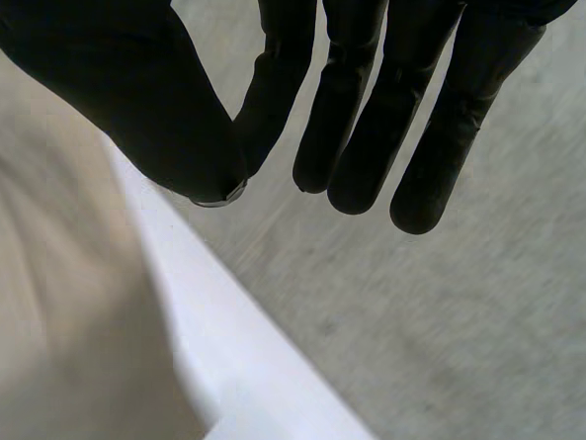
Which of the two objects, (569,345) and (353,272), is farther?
(353,272)

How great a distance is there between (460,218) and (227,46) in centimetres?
54.7

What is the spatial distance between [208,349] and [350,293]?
0.254m

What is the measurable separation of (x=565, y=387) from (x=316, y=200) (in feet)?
1.507

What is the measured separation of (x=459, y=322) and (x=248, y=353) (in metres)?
0.326

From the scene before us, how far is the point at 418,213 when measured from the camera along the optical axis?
4.59 inches

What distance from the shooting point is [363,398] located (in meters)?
0.653

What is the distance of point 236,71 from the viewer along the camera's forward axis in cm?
76.6

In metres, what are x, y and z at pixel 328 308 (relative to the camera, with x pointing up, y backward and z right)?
(-0.156, -0.681, 0.062)

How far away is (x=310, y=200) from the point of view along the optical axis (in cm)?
69.7

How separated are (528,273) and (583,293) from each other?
7.0 cm

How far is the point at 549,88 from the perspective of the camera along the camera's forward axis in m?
0.544

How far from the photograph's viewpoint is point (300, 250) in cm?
70.4

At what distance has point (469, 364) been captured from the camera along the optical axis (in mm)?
584

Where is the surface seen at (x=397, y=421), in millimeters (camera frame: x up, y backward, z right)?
(-329, -628, 171)

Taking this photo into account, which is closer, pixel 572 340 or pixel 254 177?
pixel 572 340

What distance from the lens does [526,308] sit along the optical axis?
55.3 centimetres

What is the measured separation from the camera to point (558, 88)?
53.9 cm

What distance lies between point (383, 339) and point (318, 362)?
0.128 metres

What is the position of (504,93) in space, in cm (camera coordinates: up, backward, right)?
(18.6, -56.8, 31.2)
